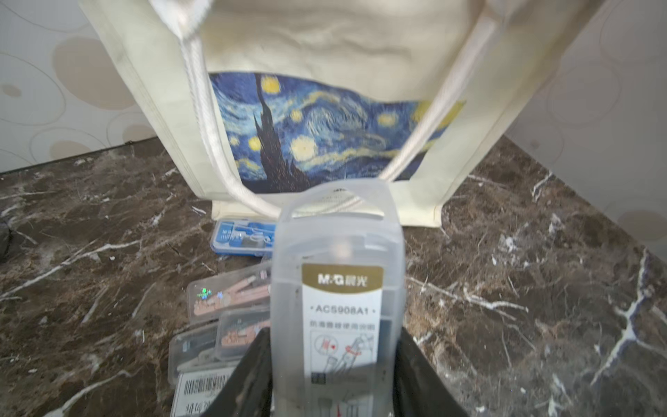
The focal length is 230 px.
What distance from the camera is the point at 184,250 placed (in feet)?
1.072

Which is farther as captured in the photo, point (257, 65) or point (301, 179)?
point (301, 179)

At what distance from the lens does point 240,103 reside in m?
0.219

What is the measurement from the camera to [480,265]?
0.342m

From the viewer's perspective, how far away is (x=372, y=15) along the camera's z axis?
13.7 cm

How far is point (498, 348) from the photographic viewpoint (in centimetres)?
28.4

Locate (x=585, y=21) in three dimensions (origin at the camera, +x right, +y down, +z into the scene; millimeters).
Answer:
(182, -125, 167)

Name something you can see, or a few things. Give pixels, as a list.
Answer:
- braided rope handle [202,119]

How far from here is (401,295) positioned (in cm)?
7.2

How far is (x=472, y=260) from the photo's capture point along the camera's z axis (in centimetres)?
34.6

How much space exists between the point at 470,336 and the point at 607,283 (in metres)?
0.238

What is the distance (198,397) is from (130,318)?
0.139 meters

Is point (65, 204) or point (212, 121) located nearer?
point (212, 121)

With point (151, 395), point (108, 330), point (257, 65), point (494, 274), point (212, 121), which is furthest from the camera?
point (494, 274)

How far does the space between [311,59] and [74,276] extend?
1.266 ft

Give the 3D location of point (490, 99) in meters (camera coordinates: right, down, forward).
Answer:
(0.147, -0.094, 0.215)

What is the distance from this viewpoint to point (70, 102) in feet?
1.264

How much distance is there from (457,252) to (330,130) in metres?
0.256
